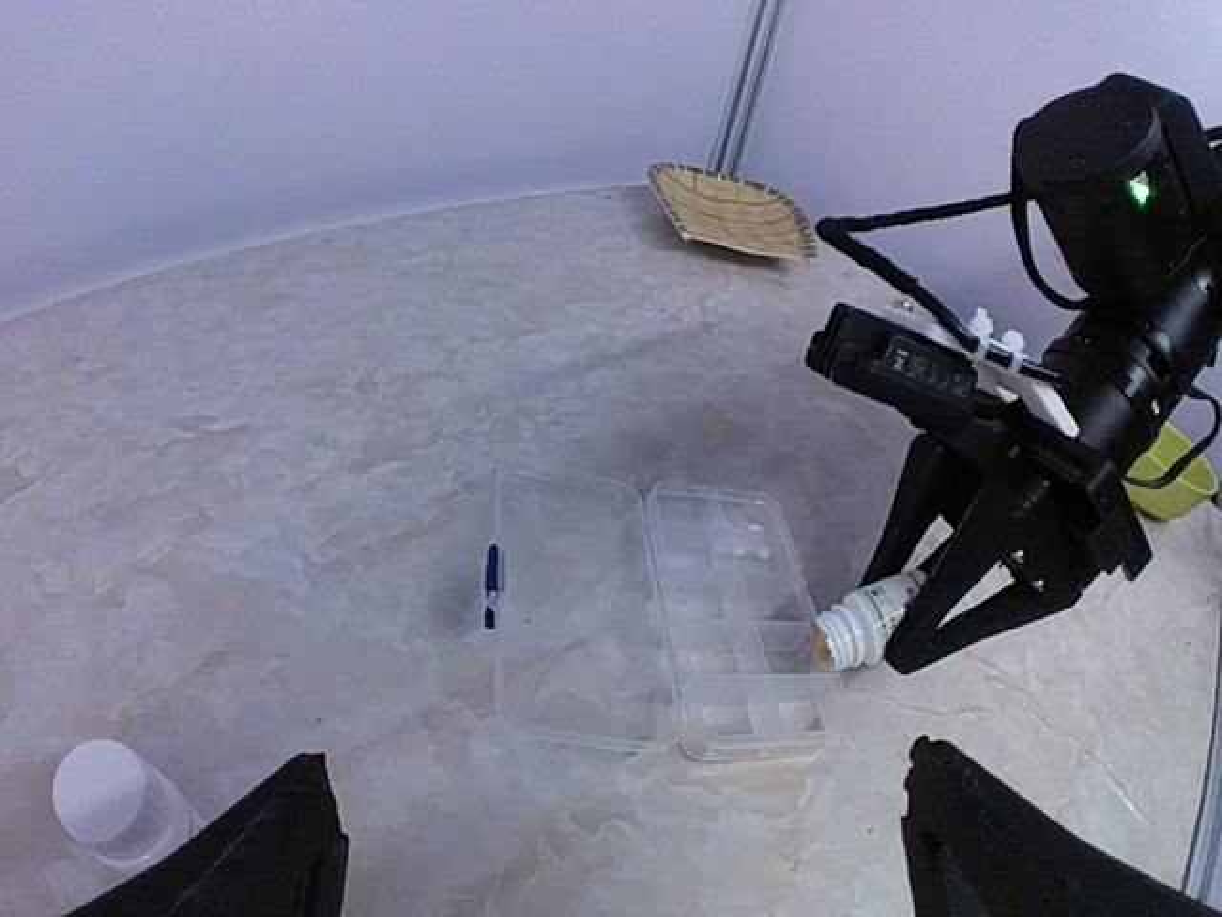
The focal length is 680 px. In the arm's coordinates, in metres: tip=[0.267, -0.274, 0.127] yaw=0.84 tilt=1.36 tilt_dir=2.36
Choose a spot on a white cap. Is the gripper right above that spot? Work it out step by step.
White cap: pixel (100, 788)
Spot straight below the gripper: below the picture
Offset right in the picture ~ -0.118 m
Offset up in the picture ~ 0.002 m
Picture right, in the arm's axes = (cos(yaw), sin(yaw)) = (cos(0.84), sin(0.84)) = (0.667, 0.745)
Picture up, in the arm's axes = (-sin(yaw), cos(yaw)) = (-0.745, 0.667)
Move = offset right * picture right + offset up * picture up = -0.118 * (0.667, 0.745) + 0.002 * (-0.745, 0.667) = (-0.080, -0.087) m
Goal = tip + move = (0.267, -0.274) + (-0.080, -0.087) = (0.187, -0.361) m
Distance to move = sqrt((-0.080)**2 + (-0.087)**2) = 0.118 m
Lined up (within 0.02 m)? 0.118 >= 0.02, so no
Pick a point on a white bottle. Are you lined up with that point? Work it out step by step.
White bottle: pixel (854, 631)
Spot straight below the gripper: below the picture
Offset right in the picture ~ 0.104 m
Offset up in the picture ~ 0.098 m
Picture right, in the arm's axes = (cos(yaw), sin(yaw)) = (cos(0.84), sin(0.84)) = (0.667, 0.745)
Picture up, in the arm's axes = (-sin(yaw), cos(yaw)) = (-0.745, 0.667)
Move = offset right * picture right + offset up * picture up = 0.104 * (0.667, 0.745) + 0.098 * (-0.745, 0.667) = (-0.004, 0.143) m
Goal = tip + move = (0.267, -0.274) + (-0.004, 0.143) = (0.263, -0.131) m
Distance to move = sqrt((-0.004)**2 + 0.143**2) = 0.143 m
Lined up (within 0.02 m)? 0.143 >= 0.02, so no
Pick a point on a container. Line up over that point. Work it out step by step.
Container: pixel (652, 619)
Spot straight below the gripper: below the picture
Offset right in the picture ~ 0.039 m
Offset up in the picture ~ 0.130 m
Picture right, in the arm's axes = (cos(yaw), sin(yaw)) = (cos(0.84), sin(0.84)) = (0.667, 0.745)
Picture up, in the arm's axes = (-sin(yaw), cos(yaw)) = (-0.745, 0.667)
Move = offset right * picture right + offset up * picture up = 0.039 * (0.667, 0.745) + 0.130 * (-0.745, 0.667) = (-0.071, 0.116) m
Goal = tip + move = (0.267, -0.274) + (-0.071, 0.116) = (0.196, -0.158) m
Distance to move = sqrt((-0.071)**2 + 0.116**2) = 0.136 m
Lined up before moving (within 0.02 m)? 0.136 >= 0.02, so no
